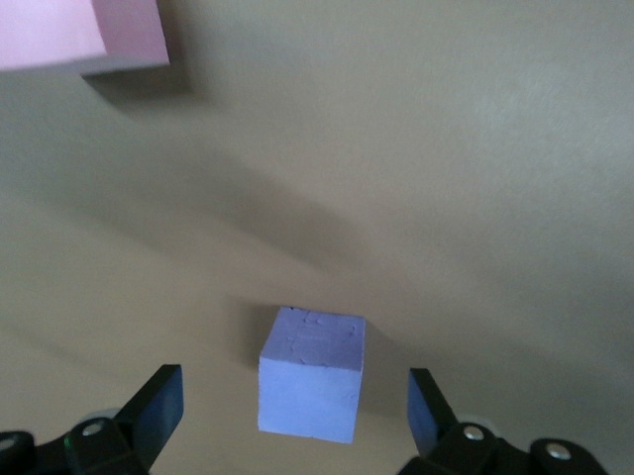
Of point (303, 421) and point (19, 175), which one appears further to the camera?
point (19, 175)

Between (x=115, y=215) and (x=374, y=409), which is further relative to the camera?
(x=374, y=409)

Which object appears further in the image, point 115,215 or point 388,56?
point 115,215

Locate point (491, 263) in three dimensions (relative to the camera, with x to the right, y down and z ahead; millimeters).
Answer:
(111, 14, 248)

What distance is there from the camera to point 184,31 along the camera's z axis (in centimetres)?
21.8

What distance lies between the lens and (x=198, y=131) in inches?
9.37

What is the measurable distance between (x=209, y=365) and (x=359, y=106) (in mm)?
225

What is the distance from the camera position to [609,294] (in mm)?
247

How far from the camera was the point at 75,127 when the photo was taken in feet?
0.81

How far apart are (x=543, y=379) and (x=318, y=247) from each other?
190mm

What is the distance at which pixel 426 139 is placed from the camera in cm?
22.5

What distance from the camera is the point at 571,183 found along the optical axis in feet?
0.74

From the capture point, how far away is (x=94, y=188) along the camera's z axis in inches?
10.24

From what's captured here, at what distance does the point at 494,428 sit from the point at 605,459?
88mm

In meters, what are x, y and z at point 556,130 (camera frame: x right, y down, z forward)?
(0.134, -0.063, 0.215)

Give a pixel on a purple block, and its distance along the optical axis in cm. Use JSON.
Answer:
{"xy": [310, 372], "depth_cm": 22.5}

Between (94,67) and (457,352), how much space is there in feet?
0.94

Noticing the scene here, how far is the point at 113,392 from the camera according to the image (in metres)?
0.33
